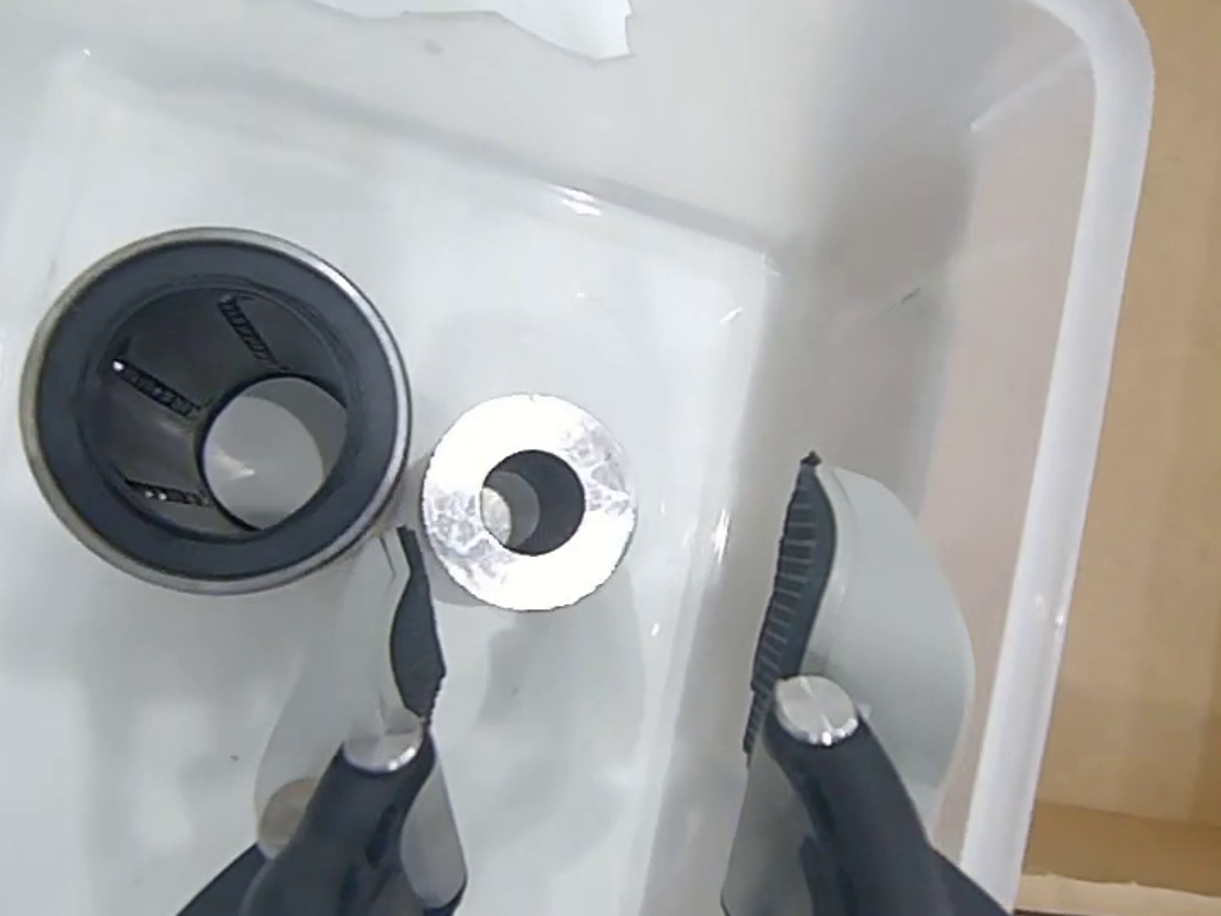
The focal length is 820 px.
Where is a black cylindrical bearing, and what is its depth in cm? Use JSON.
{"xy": [193, 331], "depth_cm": 12.8}
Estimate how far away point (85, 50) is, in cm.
16.9
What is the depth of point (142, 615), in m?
0.17
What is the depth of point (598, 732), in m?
0.20
